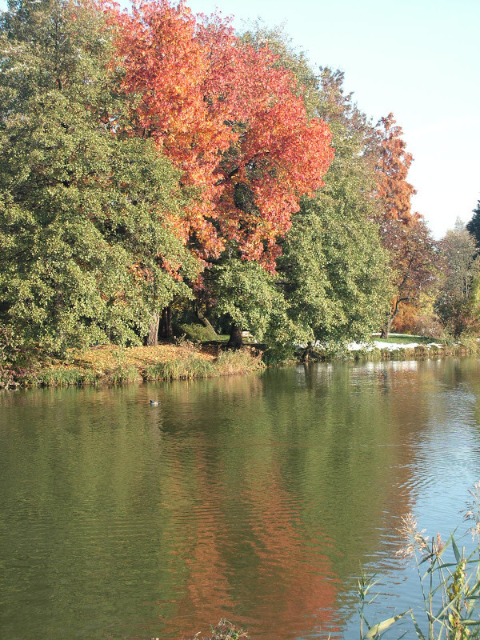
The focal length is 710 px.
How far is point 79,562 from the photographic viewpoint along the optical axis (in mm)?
8305

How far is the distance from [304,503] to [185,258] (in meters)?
16.3

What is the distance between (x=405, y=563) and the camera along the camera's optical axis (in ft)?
26.9

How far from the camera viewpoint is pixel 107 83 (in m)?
24.7

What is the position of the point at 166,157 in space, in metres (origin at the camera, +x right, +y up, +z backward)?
(-2.64, 5.86, -25.44)

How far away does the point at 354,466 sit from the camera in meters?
13.0

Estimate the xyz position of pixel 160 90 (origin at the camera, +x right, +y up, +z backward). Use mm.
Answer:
(-2797, 8082, -24828)

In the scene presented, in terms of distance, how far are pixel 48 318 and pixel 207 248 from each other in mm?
7852

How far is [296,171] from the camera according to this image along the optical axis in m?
27.8

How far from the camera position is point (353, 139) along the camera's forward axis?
120ft

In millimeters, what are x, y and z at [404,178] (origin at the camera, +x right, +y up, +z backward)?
(13044, 11267, -56062)

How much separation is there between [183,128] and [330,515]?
60.2 feet

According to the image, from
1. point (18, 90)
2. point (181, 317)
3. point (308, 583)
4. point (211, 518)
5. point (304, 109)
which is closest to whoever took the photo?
point (308, 583)

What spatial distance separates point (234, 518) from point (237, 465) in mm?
3243

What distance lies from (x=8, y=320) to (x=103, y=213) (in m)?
4.91

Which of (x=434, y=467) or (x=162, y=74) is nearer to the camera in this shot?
(x=434, y=467)

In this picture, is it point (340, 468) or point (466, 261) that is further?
point (466, 261)

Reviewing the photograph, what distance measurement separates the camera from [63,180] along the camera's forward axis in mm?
23266

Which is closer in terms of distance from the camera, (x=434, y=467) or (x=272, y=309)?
(x=434, y=467)

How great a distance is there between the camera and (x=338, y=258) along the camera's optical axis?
3162cm

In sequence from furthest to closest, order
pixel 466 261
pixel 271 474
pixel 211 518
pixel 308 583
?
pixel 466 261
pixel 271 474
pixel 211 518
pixel 308 583

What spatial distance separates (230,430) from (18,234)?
1049 cm

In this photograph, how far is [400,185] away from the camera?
5538cm
